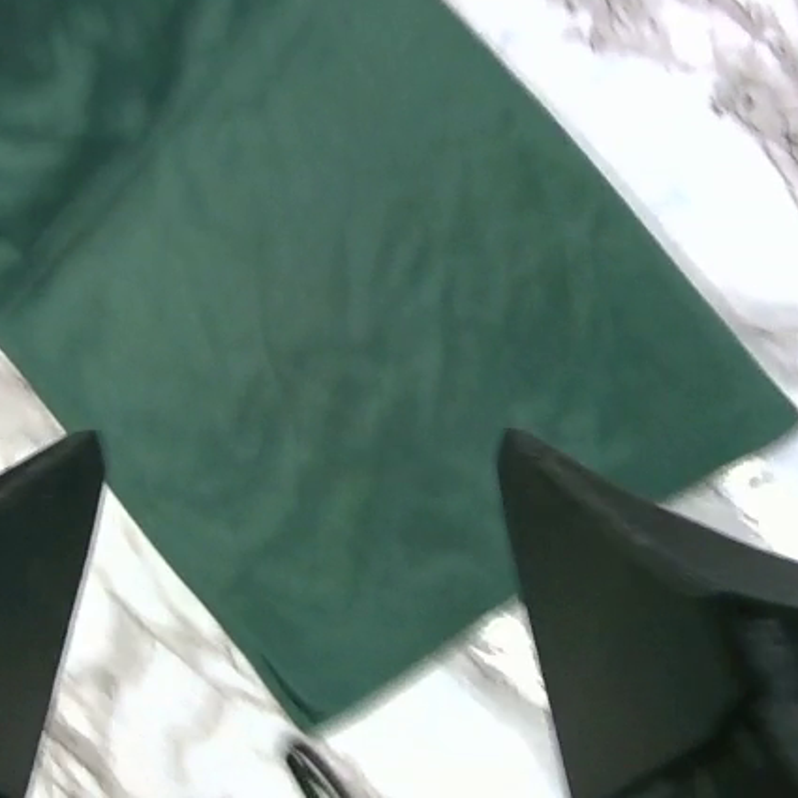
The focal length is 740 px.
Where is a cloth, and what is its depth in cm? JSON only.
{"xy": [282, 245], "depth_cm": 29.6}
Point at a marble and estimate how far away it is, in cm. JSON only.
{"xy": [725, 47], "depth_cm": 24.2}
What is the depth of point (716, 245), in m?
0.250
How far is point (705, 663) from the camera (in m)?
0.069
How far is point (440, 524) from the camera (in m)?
0.290
